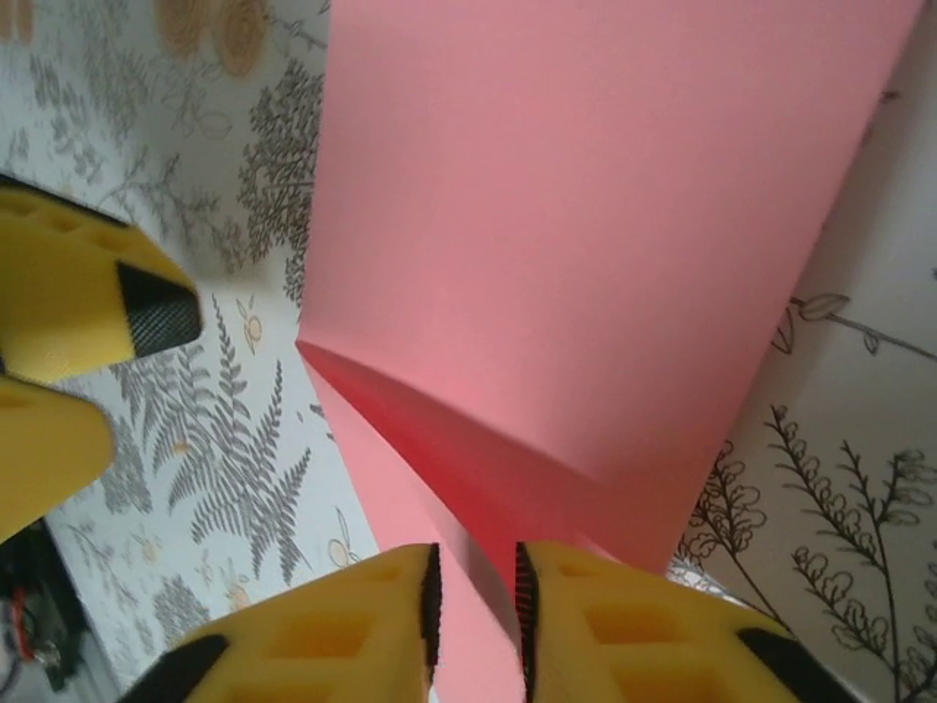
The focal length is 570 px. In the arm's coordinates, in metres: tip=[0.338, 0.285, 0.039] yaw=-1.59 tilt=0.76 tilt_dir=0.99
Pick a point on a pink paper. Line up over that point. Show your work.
Pink paper: pixel (574, 196)
Where the gripper would land: (550, 529)
Offset right in the image ≈ 0.006 m
Offset up in the image ≈ 0.063 m
Image right, in the arm's axes = (cos(yaw), sin(yaw)) = (cos(-1.59), sin(-1.59)) = (-0.019, -1.000)
Image up, in the arm's axes = (-sin(yaw), cos(yaw)) = (1.000, -0.019)
Move = offset right × image right + offset up × image up = 0.006 × (-0.019, -1.000) + 0.063 × (1.000, -0.019) = (0.063, -0.007) m
Goal = tip + move = (0.338, 0.285) + (0.063, -0.007) = (0.401, 0.278) m
Distance to move = √(0.063² + (-0.007)²) = 0.063 m
Lined up before moving (within 0.02 m)? 0.063 ≥ 0.02, so no
